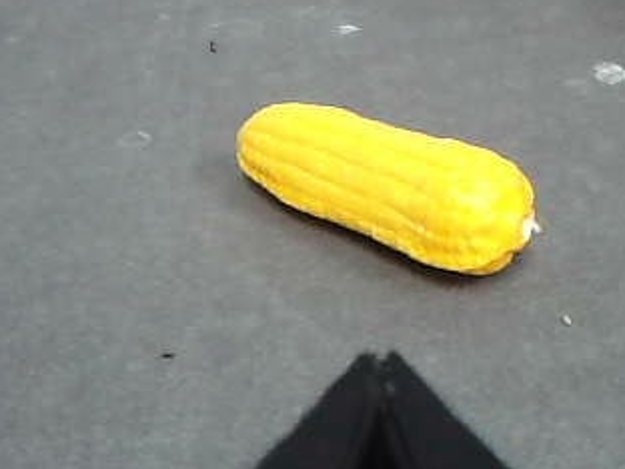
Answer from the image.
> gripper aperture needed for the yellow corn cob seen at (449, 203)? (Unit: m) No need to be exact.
about 0.04 m
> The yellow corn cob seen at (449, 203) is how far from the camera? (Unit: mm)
about 302 mm
